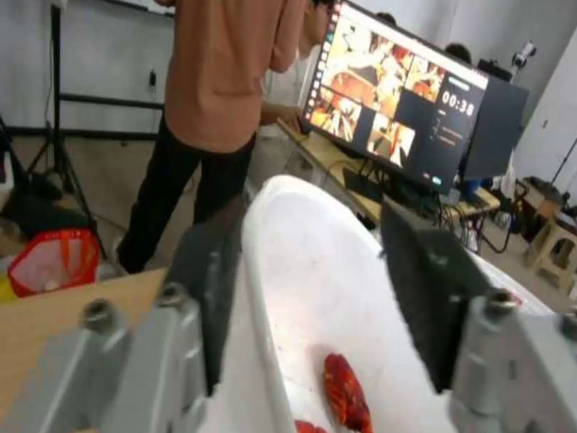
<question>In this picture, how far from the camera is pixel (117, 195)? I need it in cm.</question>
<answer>Close to 228.8 centimeters.</answer>
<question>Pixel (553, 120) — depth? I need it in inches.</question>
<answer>It's roughly 210.8 inches from the lens.</answer>
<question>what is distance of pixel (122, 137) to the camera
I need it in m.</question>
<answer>The camera is 2.783 meters from pixel (122, 137).</answer>
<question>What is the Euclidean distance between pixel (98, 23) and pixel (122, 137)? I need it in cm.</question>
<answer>Roughly 66.5 centimeters in a straight line.</answer>
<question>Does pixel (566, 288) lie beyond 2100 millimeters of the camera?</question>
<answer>Yes</answer>
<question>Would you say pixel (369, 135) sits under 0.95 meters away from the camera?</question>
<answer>No</answer>
